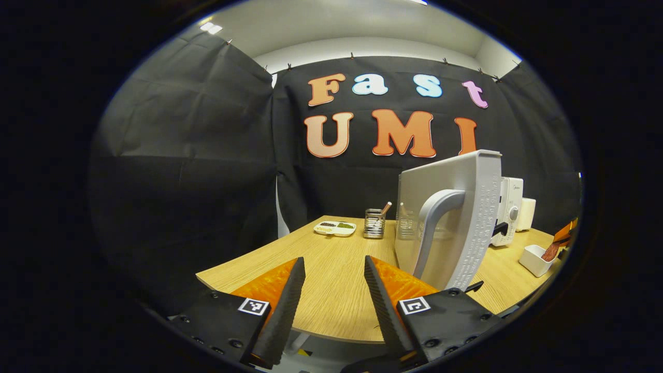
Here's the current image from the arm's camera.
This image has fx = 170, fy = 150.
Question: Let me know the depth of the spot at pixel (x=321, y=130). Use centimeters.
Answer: About 94.9 cm from the camera.

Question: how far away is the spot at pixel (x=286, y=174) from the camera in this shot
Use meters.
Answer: Depth: 1.050 m.

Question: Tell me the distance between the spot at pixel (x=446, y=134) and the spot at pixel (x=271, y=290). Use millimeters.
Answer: Straight line: 1071 mm.

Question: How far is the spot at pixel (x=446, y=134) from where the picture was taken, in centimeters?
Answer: Roughly 75.0 cm.

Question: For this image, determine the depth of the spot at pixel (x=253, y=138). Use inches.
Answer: The camera is 32.9 in from the spot at pixel (x=253, y=138).

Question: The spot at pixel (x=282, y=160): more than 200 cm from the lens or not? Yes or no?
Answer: No.

